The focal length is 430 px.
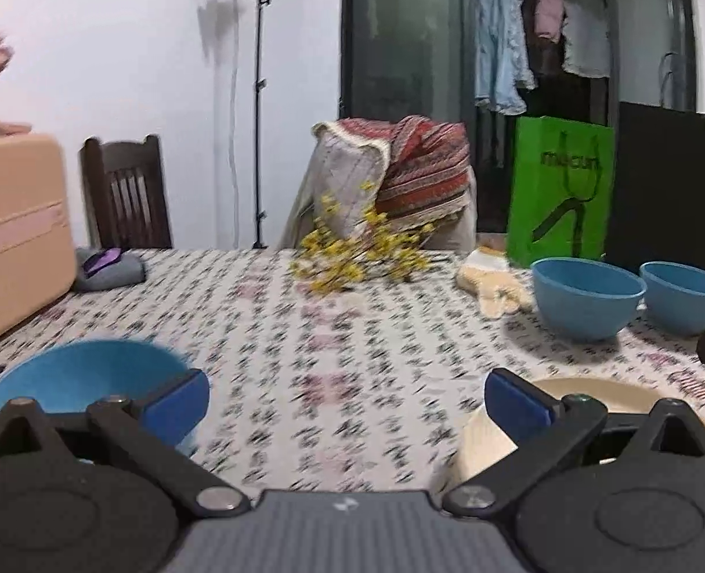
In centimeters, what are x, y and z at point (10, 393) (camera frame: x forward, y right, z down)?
(21.8, -22.9, 7.6)

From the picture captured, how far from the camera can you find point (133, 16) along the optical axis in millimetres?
917

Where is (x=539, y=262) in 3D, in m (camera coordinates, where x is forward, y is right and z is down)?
(0.514, 0.237, -0.029)

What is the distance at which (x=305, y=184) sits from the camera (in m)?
1.349

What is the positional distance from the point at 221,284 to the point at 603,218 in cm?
67.9

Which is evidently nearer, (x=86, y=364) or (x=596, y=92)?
(x=86, y=364)

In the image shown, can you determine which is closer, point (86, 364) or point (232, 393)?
point (86, 364)

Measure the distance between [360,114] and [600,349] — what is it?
1.848 meters

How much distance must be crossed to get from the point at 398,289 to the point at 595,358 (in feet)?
0.964

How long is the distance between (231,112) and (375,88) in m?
0.738

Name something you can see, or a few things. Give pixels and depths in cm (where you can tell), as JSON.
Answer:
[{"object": "black bag", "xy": [670, 186], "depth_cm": 61.8}, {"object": "blue bowl", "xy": [79, 373], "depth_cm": 27.5}, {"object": "glove", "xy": [494, 285], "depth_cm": 59.1}, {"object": "green bag", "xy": [560, 192], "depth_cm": 68.5}, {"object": "cream plate", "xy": [601, 392]}]

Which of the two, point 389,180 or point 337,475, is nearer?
point 337,475

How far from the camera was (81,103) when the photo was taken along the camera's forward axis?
76.9cm

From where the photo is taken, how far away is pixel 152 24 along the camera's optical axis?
104.2 centimetres

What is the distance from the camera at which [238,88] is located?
166.6cm

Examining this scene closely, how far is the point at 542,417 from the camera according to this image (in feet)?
0.334

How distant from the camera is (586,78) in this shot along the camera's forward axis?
2.904 m

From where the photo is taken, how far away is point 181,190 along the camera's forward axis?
146.0 cm
